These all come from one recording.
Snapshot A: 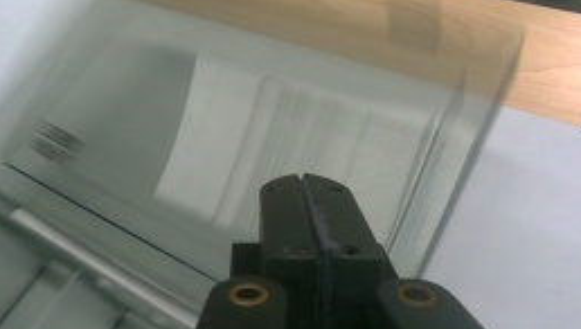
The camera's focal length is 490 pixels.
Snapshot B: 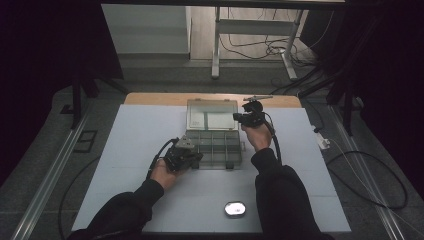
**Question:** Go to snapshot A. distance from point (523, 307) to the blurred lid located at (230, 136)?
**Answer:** Straight-line distance, point (523, 307) to the blurred lid located at (230, 136): 14.5 cm.

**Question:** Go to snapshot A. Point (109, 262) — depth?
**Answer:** Point (109, 262) lies at roughly 16.4 cm from the camera.

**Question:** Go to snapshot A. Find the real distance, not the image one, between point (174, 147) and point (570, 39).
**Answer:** The distance of point (174, 147) from point (570, 39) is about 22.0 cm.

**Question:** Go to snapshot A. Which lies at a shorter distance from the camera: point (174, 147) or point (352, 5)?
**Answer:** Measured from the camera, the closer of point (174, 147) and point (352, 5) is point (174, 147).

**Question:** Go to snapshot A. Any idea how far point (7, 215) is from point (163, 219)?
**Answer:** A string stretched from point (7, 215) to point (163, 219) would measure 6.4 cm.

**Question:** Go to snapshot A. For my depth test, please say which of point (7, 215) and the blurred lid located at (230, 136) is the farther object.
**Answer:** Between point (7, 215) and the blurred lid located at (230, 136), the more distant from the lens is the blurred lid located at (230, 136).

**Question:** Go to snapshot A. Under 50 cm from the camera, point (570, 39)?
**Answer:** Yes.

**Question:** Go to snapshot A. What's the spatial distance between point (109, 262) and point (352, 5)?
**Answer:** The straight-line distance between point (109, 262) and point (352, 5) is 22.6 cm.

